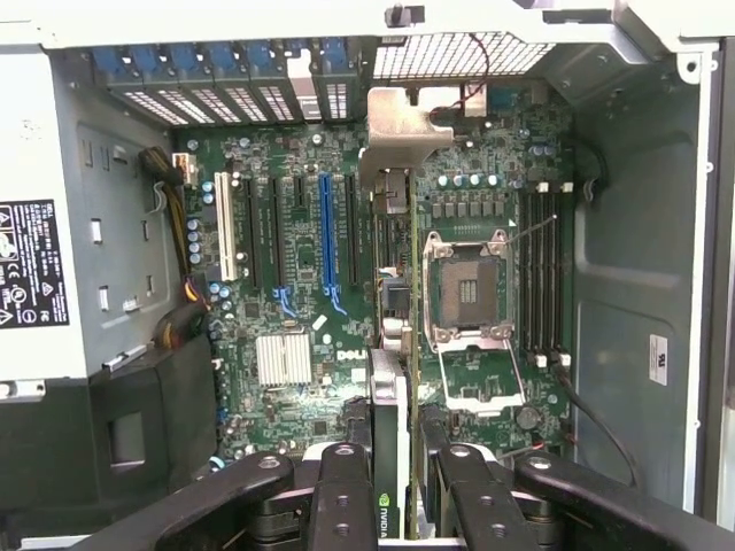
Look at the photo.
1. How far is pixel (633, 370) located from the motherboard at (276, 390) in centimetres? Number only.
27.1
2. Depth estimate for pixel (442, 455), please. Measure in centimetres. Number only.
10.9
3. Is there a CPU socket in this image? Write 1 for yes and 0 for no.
1
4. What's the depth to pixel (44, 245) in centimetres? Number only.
22.5
